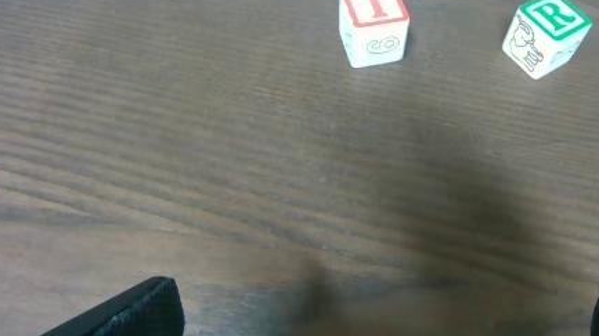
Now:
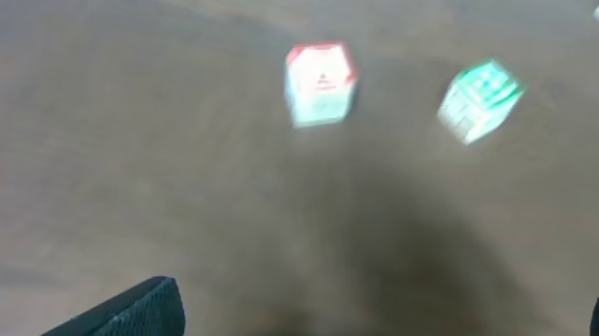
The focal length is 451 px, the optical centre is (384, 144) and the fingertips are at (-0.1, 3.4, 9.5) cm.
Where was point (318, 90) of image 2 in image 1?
[370, 34]
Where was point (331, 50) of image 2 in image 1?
out of view
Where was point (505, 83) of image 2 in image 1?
[576, 10]
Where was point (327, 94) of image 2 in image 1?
[379, 37]
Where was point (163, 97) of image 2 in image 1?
[215, 46]
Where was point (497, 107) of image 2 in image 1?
[567, 36]
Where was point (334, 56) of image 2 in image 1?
out of view
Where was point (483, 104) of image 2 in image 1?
[552, 34]
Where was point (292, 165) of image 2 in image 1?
[347, 111]
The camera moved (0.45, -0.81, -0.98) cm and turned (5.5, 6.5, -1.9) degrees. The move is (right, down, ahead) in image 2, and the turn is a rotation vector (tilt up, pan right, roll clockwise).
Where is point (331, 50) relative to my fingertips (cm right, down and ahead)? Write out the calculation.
In image 1: out of view, so can't triangulate
Depth by eye ≈ 24.9 cm
Right of the camera = (x − centre x) × depth / focal length = (331 − 384) × 24.9 / 451 = -2.9 cm
Down from the camera = (y − centre y) × depth / focal length = (50 − 144) × 24.9 / 451 = -5.2 cm
Offset = (right, down, depth) − fingertips = (-2.9, -5.2, 24.9) − (-0.1, 3.4, 9.5) = (-2.8, -8.6, 15.4) cm
Would closing now pinch that exact spot? no
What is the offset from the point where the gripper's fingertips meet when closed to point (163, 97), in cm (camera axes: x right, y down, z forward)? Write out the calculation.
In image 1: (215, 46)
Lens distortion: small
Without the rotation = (215, 46) rotated by (-5.5, -6.5, 1.9) degrees = (160, 80)
Shift in y = 80 − 97 = -17 px
Pixels from centre = 80 − 144 = -64 px
Depth = (focal length × move down − pixels from centre × move ahead) / shift = (451 × (-0.81) − (-64) × (-0.98)) / (-17) = (-365.31 − 62.72) / (-17) = -428.03 / (-17) = 25.2 cm
Right of the camera = (x − centre x) × depth / focal length = (163 − 384) × 25.2 / 451 = -12.3 cm
Down from the camera = (y − centre y) × depth / focal length = (97 − 144) × 25.2 / 451 = -2.6 cm
Offset = (right, down, depth) − fingertips = (-12.3, -2.6, 25.2) − (-0.1, 3.4, 9.5) = (-12.2, -6.0, 15.7) cm
Would closing now pinch that exact spot? no
